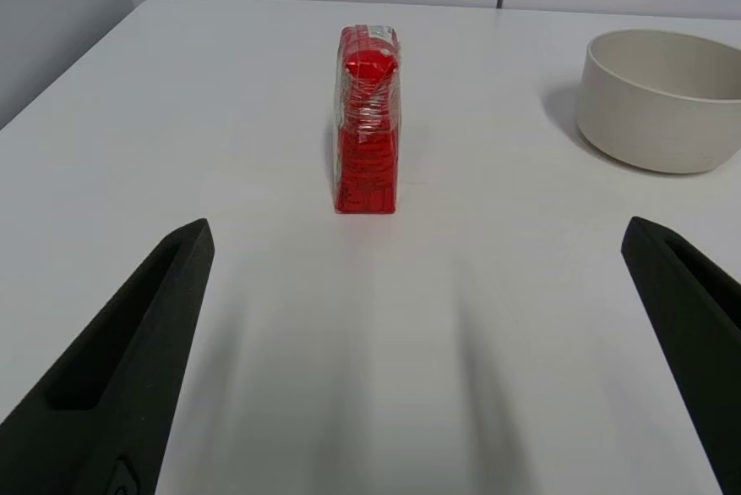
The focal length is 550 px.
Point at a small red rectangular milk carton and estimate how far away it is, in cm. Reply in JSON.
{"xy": [366, 80], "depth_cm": 25.3}
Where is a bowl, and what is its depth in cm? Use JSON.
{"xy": [640, 116], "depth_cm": 32.2}
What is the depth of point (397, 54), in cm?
25.9
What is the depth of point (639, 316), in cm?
25.1
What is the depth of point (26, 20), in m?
0.406
